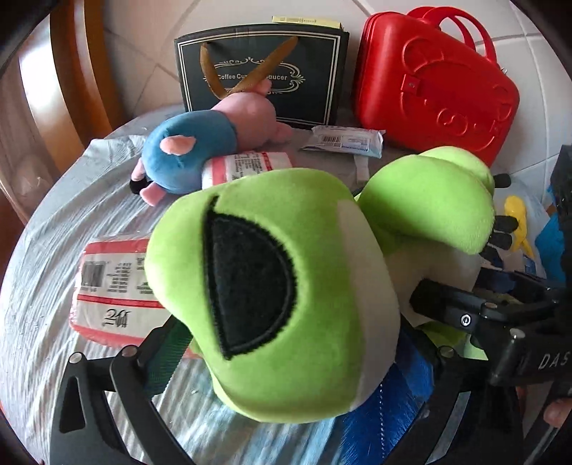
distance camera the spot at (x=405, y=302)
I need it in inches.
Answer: 3.9in, roughly.
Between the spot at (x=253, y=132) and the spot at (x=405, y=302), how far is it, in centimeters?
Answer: The distance is about 22.9cm.
